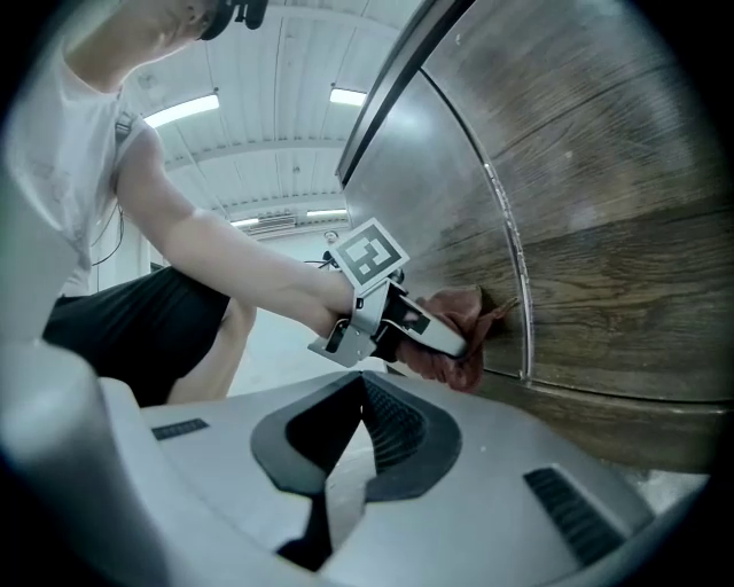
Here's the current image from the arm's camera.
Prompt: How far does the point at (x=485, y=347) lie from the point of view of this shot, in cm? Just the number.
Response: 20.0

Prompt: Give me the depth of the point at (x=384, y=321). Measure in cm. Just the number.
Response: 18.8

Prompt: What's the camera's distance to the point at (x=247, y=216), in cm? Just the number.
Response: 351.4

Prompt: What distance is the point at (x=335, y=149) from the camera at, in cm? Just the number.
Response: 243.1

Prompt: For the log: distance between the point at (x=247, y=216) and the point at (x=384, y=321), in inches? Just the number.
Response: 186.7

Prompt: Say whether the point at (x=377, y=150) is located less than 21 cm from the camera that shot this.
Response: no

